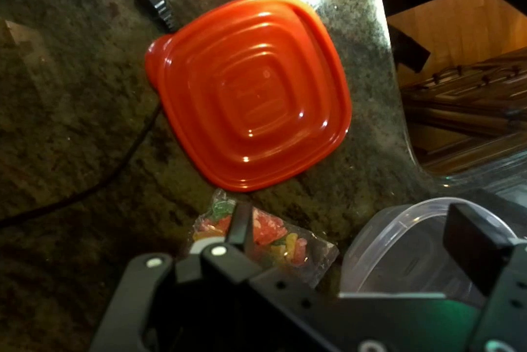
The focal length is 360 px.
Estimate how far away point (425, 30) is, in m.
1.227
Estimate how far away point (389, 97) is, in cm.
34.3
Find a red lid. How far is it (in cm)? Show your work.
Position in the image: (246, 75)
Edge pixels: (174, 130), (336, 53)
Size in pixels = sqrt((336 - 174)^2 + (130 - 53)^2) = 179 px
True size ≈ 15.7 cm
Distance from the camera = focal length * true size / size in pixels = 360 * 15.7 / 179 = 31.6 cm
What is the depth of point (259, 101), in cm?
32.2
